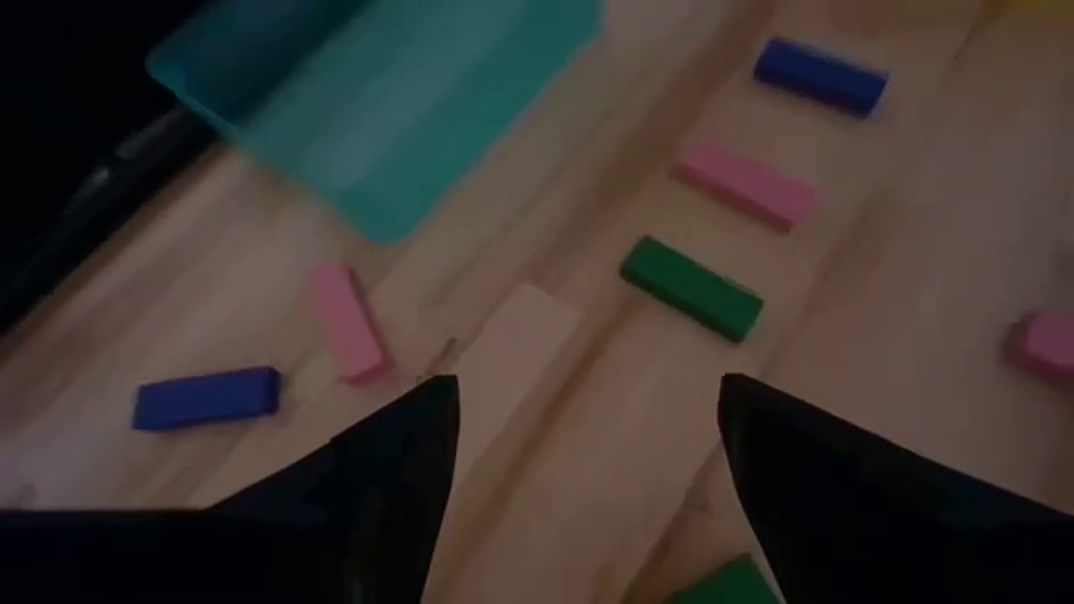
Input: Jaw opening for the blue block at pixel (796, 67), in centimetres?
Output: Roughly 2.7cm.
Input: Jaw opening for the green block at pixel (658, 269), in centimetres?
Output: Roughly 2.6cm.
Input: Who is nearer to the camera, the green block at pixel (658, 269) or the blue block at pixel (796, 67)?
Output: The green block.
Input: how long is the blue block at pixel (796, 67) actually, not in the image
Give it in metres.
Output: Roughly 0.075m.
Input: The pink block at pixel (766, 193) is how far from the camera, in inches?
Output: Roughly 12.3in.
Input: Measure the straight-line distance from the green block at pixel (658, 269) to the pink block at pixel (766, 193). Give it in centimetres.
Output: Roughly 8.3cm.
